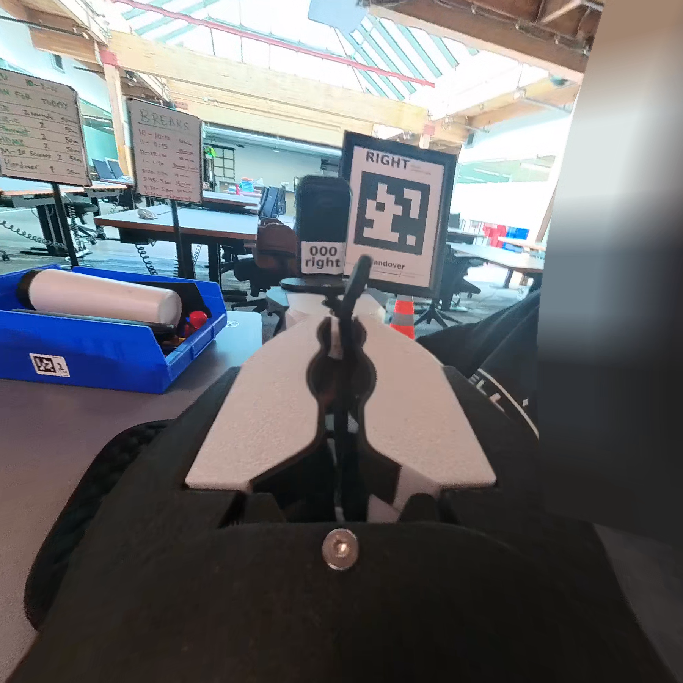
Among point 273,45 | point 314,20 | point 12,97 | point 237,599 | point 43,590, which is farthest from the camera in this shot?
point 273,45

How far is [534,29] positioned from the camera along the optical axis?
138.01 inches

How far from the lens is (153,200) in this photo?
13.875 ft

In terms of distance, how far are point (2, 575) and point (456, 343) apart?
44.9cm

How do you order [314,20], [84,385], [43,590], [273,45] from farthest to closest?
[273,45] → [314,20] → [84,385] → [43,590]

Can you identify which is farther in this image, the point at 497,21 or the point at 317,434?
the point at 497,21

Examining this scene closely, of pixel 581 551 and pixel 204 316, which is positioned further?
pixel 204 316

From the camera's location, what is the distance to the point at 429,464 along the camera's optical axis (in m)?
0.07

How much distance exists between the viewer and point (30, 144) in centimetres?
108.8

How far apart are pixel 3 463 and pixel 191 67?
6887 mm

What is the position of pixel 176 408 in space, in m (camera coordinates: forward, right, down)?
(0.387, -0.206, 0.085)

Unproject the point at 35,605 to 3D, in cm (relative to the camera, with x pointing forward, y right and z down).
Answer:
(19.0, -18.7, 16.2)

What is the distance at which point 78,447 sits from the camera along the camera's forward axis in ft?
1.04

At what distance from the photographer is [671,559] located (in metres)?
0.15

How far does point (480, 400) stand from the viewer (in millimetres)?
82

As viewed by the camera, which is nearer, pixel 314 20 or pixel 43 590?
pixel 43 590

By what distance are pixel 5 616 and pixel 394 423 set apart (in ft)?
0.96

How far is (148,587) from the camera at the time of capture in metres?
0.05

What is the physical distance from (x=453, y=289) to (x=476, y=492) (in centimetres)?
275.4

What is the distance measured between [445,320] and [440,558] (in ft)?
10.06

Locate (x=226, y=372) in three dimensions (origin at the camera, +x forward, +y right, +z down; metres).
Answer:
(0.094, -0.035, 0.010)

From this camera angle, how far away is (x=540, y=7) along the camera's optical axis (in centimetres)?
338.5

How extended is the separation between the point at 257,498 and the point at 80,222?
18.211ft
